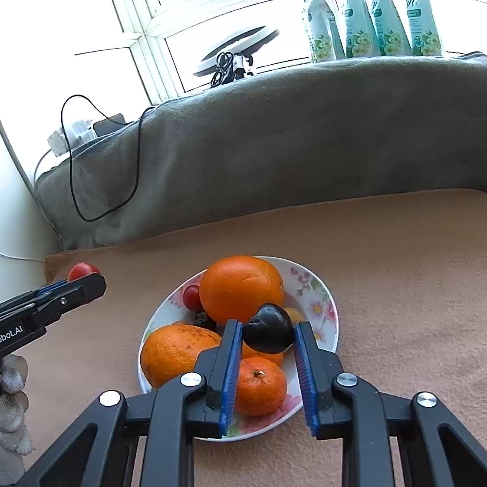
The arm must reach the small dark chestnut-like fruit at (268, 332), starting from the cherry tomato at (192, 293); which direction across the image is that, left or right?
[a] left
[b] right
b
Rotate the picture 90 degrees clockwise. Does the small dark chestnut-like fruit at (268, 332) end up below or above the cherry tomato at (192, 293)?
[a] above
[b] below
b
